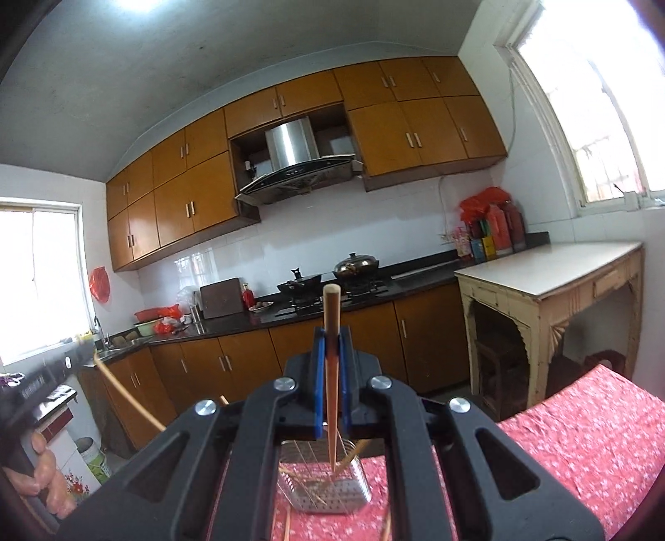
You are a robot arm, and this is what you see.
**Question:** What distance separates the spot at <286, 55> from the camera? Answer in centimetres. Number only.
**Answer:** 144.2

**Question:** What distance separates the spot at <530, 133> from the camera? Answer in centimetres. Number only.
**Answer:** 105.3

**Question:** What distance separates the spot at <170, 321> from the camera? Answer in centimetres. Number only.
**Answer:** 193.0

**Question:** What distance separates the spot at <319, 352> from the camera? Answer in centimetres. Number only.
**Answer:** 9.9

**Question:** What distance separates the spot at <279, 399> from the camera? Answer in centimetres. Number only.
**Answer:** 7.1

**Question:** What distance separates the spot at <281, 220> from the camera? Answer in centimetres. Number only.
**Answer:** 196.7

